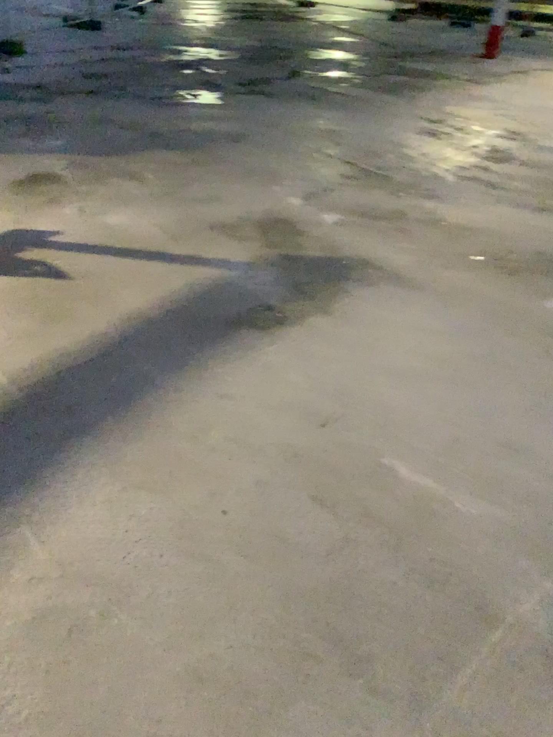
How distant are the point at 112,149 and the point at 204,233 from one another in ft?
5.83

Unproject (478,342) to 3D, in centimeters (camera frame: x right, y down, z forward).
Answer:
(88, -8, 264)

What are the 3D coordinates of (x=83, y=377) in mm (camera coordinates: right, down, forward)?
(-707, 61, 2242)

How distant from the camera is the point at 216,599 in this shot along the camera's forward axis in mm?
1520

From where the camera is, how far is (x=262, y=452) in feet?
6.42

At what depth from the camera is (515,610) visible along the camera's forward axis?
1.53 meters

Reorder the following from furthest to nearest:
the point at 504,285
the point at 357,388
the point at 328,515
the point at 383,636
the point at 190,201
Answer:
1. the point at 190,201
2. the point at 504,285
3. the point at 357,388
4. the point at 328,515
5. the point at 383,636

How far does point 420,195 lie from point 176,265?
2.03 metres

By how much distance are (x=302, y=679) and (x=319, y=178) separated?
12.1 ft

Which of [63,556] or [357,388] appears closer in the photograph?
[63,556]

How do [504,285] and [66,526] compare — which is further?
[504,285]

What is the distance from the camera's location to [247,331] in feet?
8.46

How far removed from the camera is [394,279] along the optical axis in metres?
3.12

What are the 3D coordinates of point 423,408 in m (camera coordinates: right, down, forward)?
(0.54, 0.18, 2.20)

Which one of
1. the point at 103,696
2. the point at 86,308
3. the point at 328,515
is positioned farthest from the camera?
the point at 86,308

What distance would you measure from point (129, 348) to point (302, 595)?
4.15 feet

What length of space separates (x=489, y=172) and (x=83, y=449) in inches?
158

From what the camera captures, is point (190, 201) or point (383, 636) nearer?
point (383, 636)

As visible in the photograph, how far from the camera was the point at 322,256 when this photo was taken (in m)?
3.30

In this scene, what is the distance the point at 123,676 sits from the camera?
53.4 inches

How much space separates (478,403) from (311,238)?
5.23 feet

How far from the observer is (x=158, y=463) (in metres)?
1.89

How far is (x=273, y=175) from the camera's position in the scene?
4.39 meters
